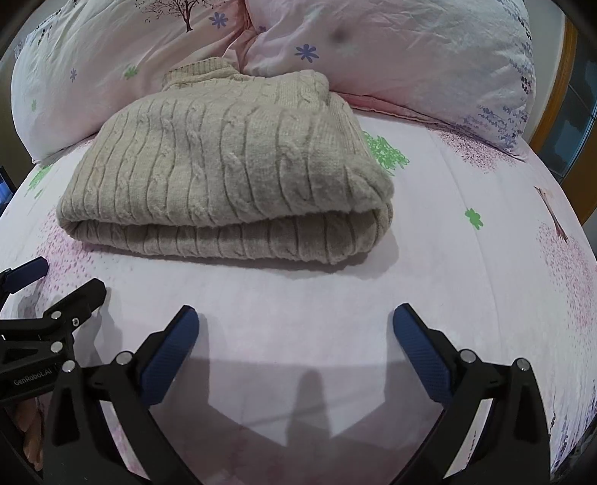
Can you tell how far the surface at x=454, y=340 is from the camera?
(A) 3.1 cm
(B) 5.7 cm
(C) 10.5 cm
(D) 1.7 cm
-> (C) 10.5 cm
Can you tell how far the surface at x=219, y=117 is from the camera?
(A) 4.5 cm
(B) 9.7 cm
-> (B) 9.7 cm
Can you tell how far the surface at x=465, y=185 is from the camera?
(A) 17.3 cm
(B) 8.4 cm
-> (A) 17.3 cm
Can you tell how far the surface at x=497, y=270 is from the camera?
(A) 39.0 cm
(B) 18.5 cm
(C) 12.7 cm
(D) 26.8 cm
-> (C) 12.7 cm
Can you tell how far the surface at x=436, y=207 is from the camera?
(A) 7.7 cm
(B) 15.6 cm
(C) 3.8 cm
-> (B) 15.6 cm
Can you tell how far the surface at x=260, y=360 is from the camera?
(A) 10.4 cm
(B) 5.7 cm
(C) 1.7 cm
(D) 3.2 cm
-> (A) 10.4 cm
